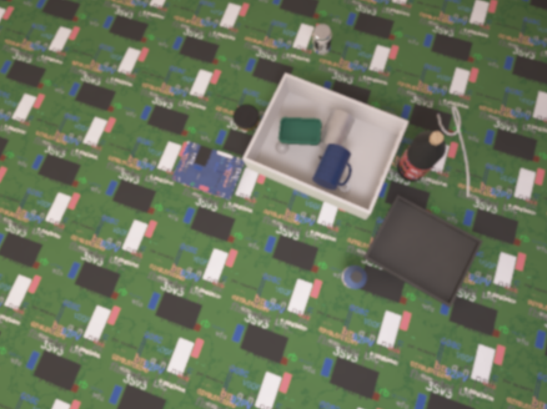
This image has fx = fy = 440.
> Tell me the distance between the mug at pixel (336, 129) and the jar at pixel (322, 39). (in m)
0.31
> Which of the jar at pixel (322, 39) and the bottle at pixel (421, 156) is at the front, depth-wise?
bottle
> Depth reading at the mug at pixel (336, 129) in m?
1.28
